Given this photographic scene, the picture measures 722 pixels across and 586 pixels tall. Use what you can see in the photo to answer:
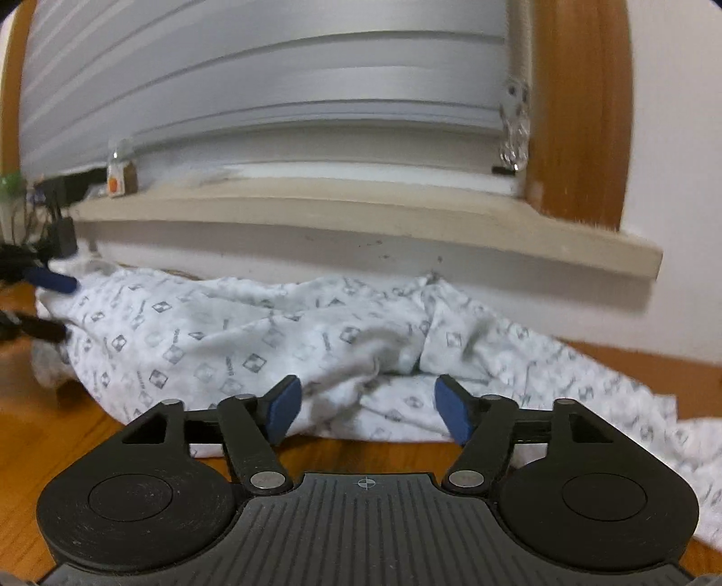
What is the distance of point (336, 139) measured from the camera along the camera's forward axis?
1.114 ft

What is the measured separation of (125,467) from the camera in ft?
0.170

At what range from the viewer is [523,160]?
0.264m

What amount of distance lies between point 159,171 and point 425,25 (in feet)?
1.368

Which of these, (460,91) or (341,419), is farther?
(460,91)

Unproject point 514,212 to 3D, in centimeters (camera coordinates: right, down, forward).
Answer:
(11.6, -7.5, 24.3)

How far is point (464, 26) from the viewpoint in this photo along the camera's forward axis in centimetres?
22.7

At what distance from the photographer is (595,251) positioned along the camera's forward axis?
0.209 m

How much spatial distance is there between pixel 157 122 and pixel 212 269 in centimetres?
26.2

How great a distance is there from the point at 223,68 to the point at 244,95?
58mm

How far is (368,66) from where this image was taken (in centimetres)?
27.6

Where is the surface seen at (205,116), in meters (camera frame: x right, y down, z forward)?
(-0.212, -0.247, 0.350)

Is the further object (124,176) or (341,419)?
(124,176)

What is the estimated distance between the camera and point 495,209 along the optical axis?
0.808 ft

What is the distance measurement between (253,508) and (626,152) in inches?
11.99

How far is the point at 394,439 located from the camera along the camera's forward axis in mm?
180

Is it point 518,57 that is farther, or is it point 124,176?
point 124,176
